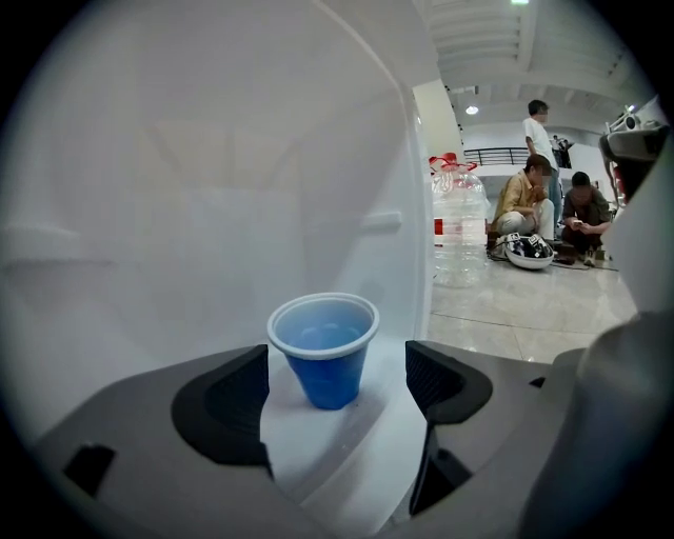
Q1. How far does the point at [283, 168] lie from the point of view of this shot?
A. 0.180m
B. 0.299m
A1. A.

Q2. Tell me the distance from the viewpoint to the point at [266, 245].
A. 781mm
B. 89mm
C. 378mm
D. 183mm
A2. D.

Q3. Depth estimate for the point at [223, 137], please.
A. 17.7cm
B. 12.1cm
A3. B.

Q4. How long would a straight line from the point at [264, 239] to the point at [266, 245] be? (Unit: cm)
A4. 0.8cm

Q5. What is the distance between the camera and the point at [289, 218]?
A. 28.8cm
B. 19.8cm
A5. B.

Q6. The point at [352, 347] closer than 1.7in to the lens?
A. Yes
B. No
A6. B.

